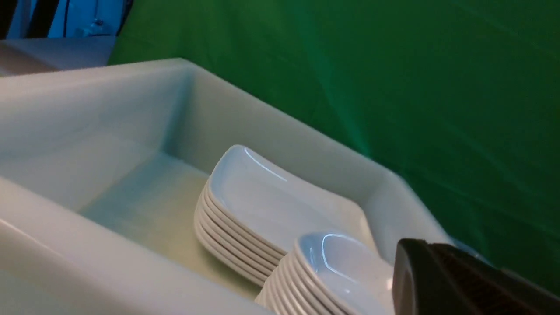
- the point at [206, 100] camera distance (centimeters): 59.2
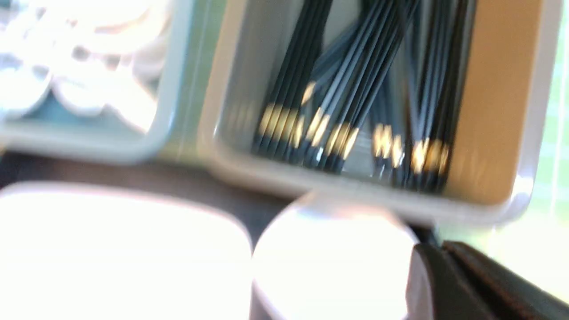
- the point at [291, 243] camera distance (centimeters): 34.1
